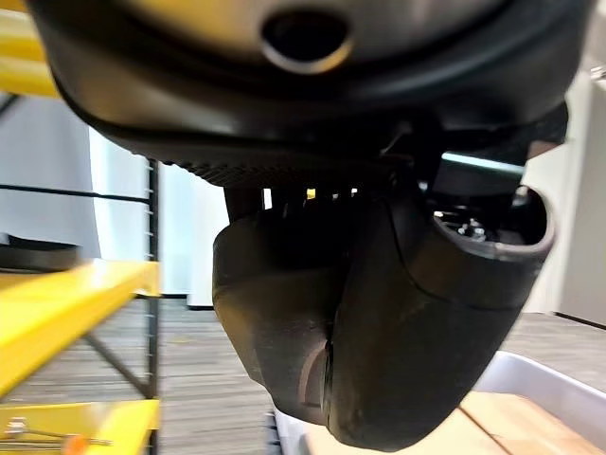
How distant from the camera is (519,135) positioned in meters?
0.059

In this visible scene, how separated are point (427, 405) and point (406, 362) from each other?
0.84 inches

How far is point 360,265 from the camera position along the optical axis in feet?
0.247

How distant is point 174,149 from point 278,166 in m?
0.022

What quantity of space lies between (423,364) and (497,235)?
0.037 metres

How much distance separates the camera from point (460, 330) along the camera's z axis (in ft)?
0.224

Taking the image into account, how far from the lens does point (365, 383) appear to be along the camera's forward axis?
0.283 feet

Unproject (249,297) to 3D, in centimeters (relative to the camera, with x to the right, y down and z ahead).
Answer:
(-2.4, 2.0, 10.0)

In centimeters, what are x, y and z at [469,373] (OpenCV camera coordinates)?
(4.1, 3.6, 7.7)

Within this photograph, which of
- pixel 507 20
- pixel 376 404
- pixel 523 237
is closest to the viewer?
pixel 507 20

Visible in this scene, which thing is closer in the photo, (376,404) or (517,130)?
(517,130)

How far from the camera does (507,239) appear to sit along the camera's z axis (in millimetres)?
63

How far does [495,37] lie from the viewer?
44 millimetres

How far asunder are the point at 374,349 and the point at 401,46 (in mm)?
69

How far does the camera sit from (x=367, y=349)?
0.080 meters

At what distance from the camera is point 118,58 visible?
49mm

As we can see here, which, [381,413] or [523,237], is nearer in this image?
[523,237]

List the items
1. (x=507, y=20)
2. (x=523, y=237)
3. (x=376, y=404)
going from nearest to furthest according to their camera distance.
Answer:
(x=507, y=20) → (x=523, y=237) → (x=376, y=404)

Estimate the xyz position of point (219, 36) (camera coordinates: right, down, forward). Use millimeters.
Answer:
(-15, -32, 45)

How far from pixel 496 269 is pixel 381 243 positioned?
0.024 m

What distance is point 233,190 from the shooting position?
10.1 cm

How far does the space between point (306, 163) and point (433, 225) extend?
31mm

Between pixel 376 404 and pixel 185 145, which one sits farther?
pixel 376 404
